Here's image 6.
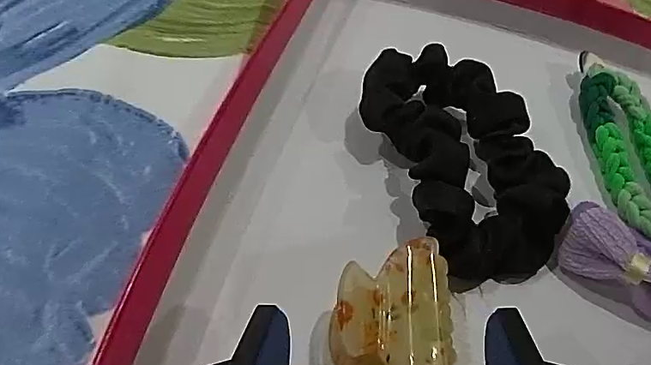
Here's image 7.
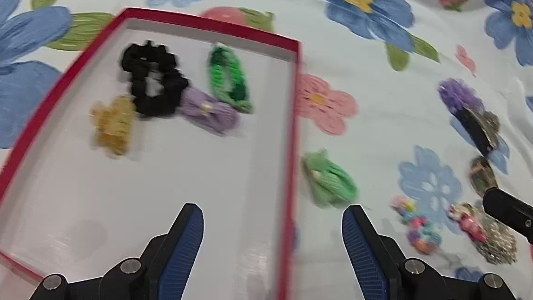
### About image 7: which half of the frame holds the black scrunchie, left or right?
left

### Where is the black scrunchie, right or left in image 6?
right

